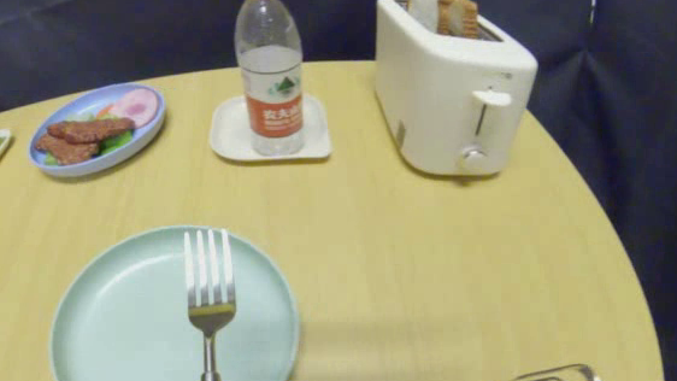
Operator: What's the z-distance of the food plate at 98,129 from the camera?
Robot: 16.9 inches
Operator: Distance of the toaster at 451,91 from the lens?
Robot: 13.2 inches
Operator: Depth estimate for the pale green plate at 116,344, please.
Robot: 10.0 inches
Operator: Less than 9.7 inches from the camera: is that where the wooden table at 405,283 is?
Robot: no
